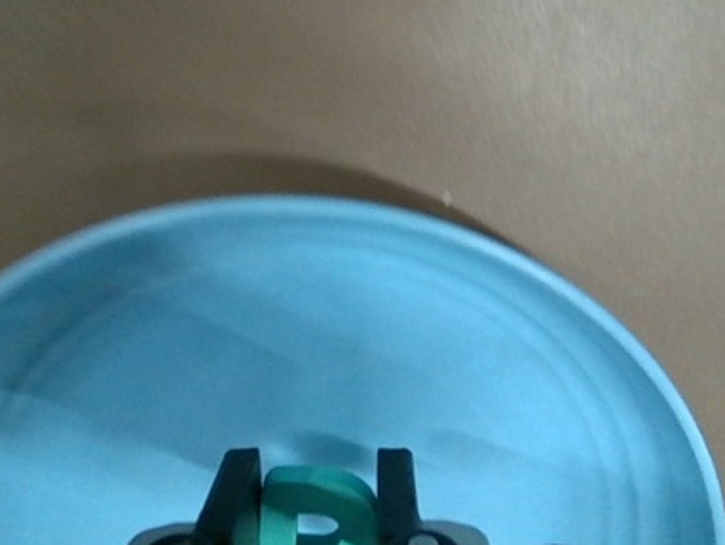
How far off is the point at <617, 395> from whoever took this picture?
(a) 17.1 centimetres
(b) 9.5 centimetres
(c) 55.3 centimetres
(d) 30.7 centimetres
(a) 17.1 centimetres
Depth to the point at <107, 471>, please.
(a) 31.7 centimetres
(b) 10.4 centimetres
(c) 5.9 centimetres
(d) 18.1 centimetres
(d) 18.1 centimetres
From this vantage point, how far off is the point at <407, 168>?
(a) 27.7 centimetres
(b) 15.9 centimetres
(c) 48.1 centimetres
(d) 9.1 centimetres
(b) 15.9 centimetres
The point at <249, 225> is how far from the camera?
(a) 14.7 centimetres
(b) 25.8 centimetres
(a) 14.7 centimetres
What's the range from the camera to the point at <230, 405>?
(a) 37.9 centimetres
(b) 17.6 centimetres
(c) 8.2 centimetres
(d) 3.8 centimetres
(b) 17.6 centimetres
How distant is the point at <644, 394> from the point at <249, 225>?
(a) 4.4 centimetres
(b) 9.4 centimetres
(b) 9.4 centimetres
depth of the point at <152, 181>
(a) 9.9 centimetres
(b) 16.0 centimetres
(b) 16.0 centimetres
